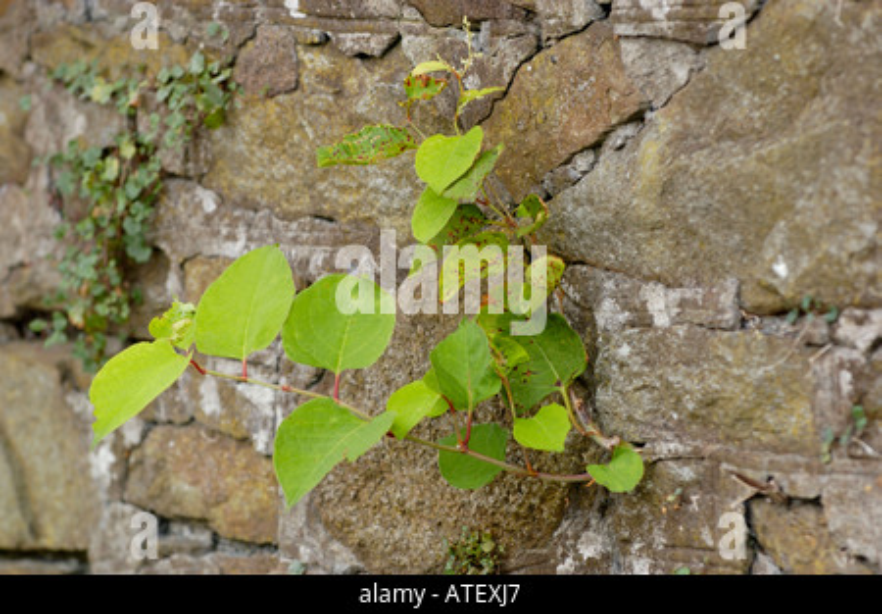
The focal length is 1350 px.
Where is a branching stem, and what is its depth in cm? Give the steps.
Position in the image: (410, 438)
Edge pixels: (191, 363), (590, 481)
Size in the image = √((590 - 191)² + (481 - 363)²) = 416 px
True size ≈ 31.4 cm
Distance = focal length · true size / size in the image = 1350 · 31.4 / 416 = 101.9 cm
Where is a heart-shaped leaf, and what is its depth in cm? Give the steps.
Position in the image: (320, 444)
Edge pixels: (277, 471), (387, 412)
Size in the image = √((387 - 277)² + (471 - 412)²) = 125 px
True size ≈ 8.6 cm
Distance = focal length · true size / size in the image = 1350 · 8.6 / 125 = 92.9 cm
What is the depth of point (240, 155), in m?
1.245
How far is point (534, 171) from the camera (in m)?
1.070
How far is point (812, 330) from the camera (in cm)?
91.9
